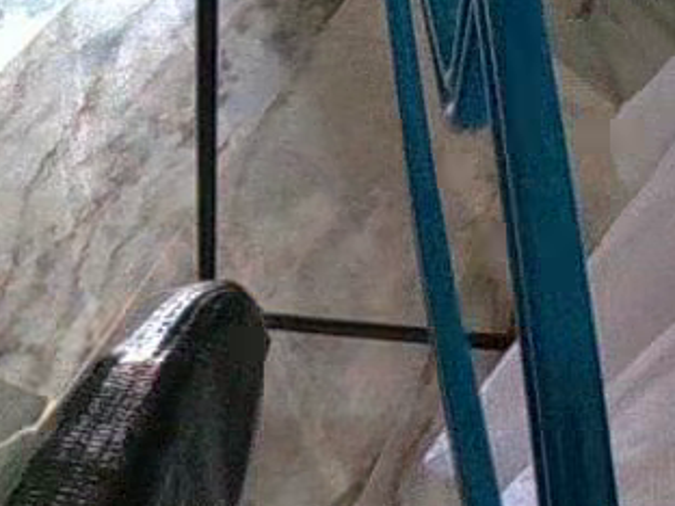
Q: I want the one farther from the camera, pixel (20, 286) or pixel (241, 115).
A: My answer is pixel (241, 115).
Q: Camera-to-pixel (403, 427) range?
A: I'd say 0.896 m.
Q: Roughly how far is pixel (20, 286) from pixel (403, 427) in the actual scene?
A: The distance is about 0.432 m.
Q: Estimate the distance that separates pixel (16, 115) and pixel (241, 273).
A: I'd say 0.345 m.
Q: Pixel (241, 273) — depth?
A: It's about 0.997 m away.
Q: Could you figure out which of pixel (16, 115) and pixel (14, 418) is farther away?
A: Looks like pixel (16, 115).
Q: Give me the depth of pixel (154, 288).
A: Depth: 0.972 m.
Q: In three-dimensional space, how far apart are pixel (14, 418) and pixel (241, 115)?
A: Just about 0.469 m.
